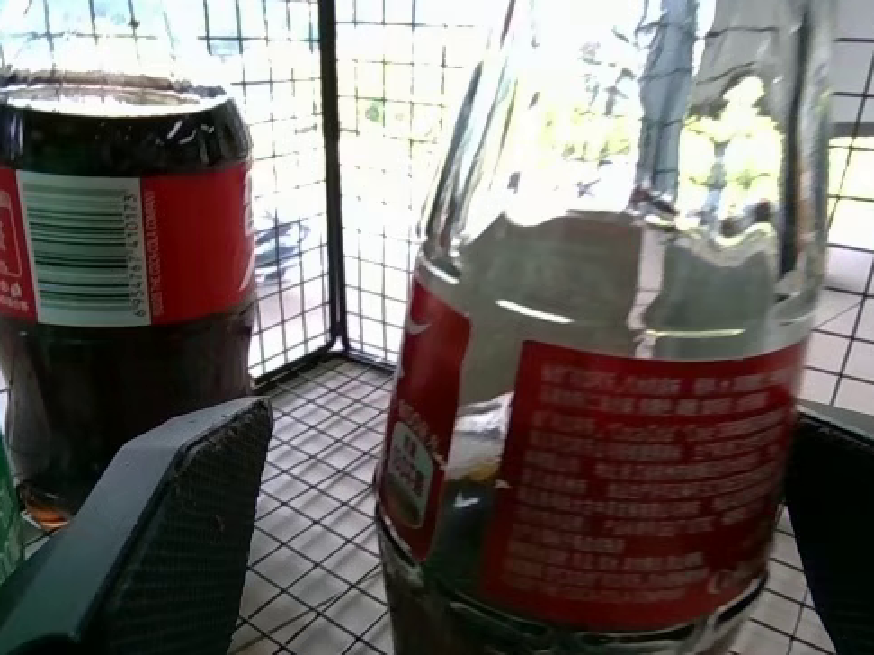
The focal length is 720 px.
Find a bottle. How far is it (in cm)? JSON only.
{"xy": [556, 384], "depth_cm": 6.7}
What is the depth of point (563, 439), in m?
0.068
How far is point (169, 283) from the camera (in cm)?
14.5
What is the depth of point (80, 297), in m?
0.139
